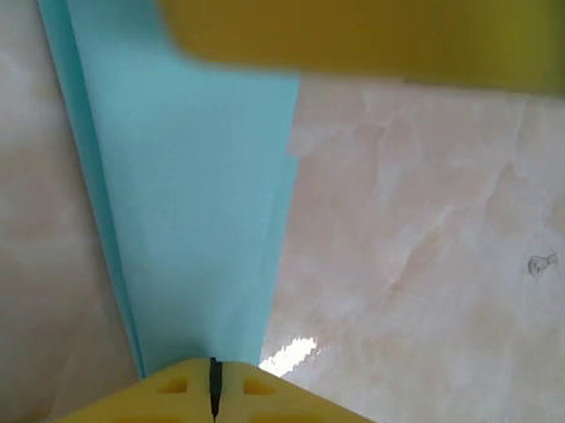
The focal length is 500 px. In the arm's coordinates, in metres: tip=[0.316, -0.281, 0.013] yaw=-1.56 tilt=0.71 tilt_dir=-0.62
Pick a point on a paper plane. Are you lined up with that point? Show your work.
Paper plane: pixel (188, 217)
Spot straight below the gripper: (207, 386)
Offset right in the image ≈ -0.006 m
Offset up in the image ≈ 0.033 m
Image right, in the arm's axes = (cos(yaw), sin(yaw)) = (cos(-1.56), sin(-1.56)) = (0.011, -1.000)
Image up, in the arm's axes = (-sin(yaw), cos(yaw)) = (1.000, 0.011)
Move = offset right × image right + offset up × image up = -0.006 × (0.011, -1.000) + 0.033 × (1.000, 0.011) = (0.033, 0.006) m
New position = tip + move = (0.316, -0.281) + (0.033, 0.006) = (0.349, -0.275) m
Distance to move = √(0.033² + 0.006²) = 0.034 m
Lined up (within 0.02 m)? 0.034 ≥ 0.02, so no
